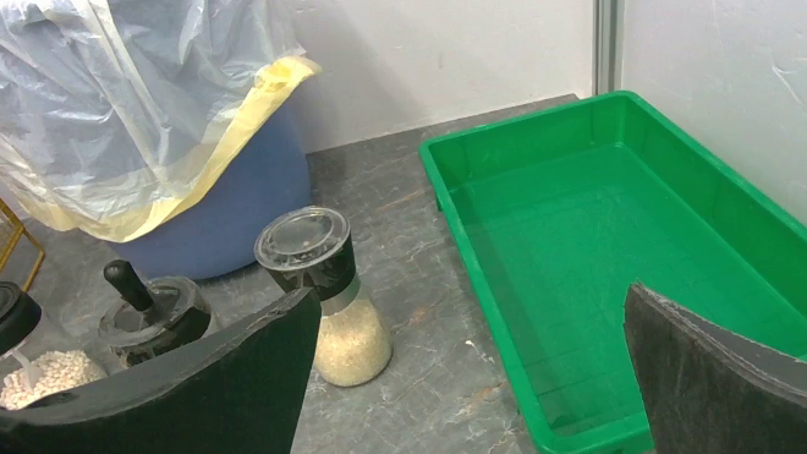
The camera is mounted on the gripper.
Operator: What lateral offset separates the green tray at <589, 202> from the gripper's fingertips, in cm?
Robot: About 12.0 cm to the right, I think.
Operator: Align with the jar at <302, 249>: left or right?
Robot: The answer is left.
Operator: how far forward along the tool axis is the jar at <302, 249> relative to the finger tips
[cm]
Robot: Estimated 12.4 cm.
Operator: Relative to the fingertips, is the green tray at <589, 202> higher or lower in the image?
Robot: In the image, the green tray at <589, 202> appears higher than the fingertips.
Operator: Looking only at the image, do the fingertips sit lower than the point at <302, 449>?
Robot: No.
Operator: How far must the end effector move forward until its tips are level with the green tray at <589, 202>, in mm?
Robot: 287 mm along the approach axis.
